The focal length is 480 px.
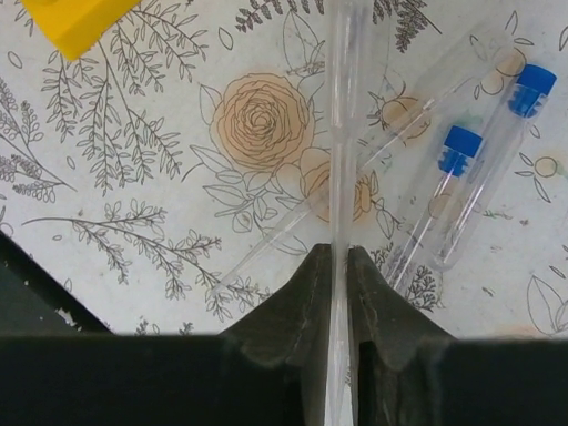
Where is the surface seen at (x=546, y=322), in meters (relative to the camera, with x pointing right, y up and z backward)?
(0.106, -0.045, -0.184)

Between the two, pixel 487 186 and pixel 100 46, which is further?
pixel 100 46

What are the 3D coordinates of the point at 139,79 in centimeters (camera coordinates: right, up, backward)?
(-5.8, 5.4, -20.0)

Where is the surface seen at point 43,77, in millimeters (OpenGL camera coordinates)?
(-98, 56, -208)

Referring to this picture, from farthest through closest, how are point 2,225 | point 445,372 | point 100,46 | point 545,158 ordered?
point 2,225 → point 100,46 → point 545,158 → point 445,372

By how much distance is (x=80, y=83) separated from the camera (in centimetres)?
20.5

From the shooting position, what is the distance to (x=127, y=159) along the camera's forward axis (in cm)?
20.7

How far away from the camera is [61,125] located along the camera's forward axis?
210 millimetres

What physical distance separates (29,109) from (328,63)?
0.417ft

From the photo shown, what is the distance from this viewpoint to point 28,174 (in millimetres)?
217

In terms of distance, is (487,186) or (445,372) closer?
(445,372)

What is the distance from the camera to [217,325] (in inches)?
8.34

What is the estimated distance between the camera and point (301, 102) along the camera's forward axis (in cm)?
18.9

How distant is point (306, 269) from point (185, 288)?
0.339 ft

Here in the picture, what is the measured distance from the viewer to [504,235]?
0.182 metres

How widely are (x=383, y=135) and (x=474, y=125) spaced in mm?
35

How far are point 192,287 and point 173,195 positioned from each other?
0.131ft

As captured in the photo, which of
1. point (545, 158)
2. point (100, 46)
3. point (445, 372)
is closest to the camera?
point (445, 372)

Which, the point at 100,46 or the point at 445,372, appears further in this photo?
the point at 100,46

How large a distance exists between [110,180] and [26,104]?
4.7 centimetres

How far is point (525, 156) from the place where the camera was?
17.5 centimetres

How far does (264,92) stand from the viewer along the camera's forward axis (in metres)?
0.191
